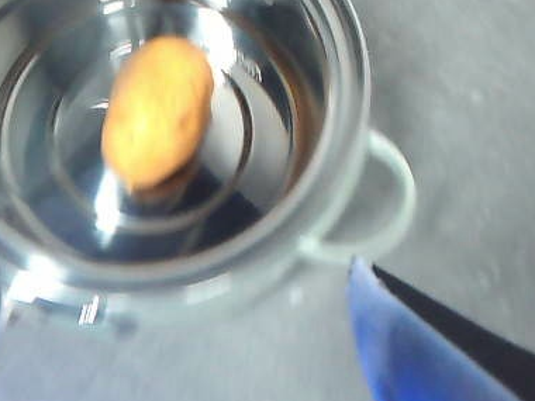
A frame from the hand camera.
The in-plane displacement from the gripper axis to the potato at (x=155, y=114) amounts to 1 centimeter left and 3 centimeters down.
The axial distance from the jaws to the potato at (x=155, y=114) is 21 centimeters.
